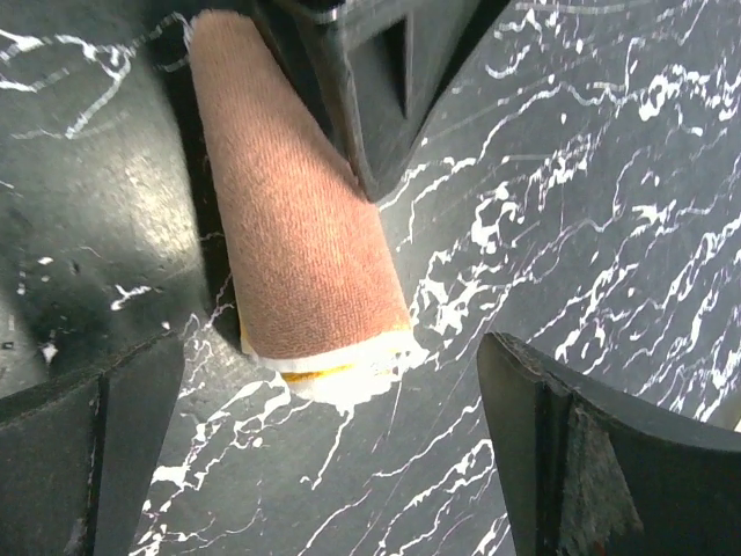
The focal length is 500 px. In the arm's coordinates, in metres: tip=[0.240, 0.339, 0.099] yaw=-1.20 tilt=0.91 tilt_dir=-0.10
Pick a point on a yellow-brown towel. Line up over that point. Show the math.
Yellow-brown towel: pixel (321, 300)
Going straight down, the gripper lands at: (273, 320)
Gap right in the picture ≈ 0.014 m
Gap up in the picture ≈ 0.008 m
Picture right, in the arm's axes = (cos(yaw), sin(yaw)) = (cos(-1.20), sin(-1.20)) = (0.362, -0.932)
Picture up, in the arm's axes = (-sin(yaw), cos(yaw)) = (0.932, 0.362)
Move = gap right · picture right + gap up · picture up = 0.014 · (0.362, -0.932) + 0.008 · (0.932, 0.362) = (0.013, -0.010) m
Target = tip + move = (0.240, 0.339) + (0.013, -0.010) = (0.253, 0.329) m
Distance to move = √(0.013² + (-0.010)²) = 0.016 m
Already lined up (within 0.02 m)? 0.016 < 0.02, so yes
